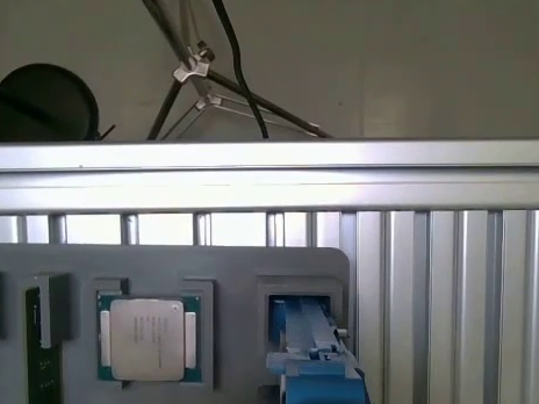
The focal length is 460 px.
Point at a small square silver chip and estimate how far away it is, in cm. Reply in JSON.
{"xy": [146, 326], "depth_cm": 23.3}
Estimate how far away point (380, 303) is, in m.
0.254
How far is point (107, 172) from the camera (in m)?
0.246
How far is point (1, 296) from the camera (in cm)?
23.8
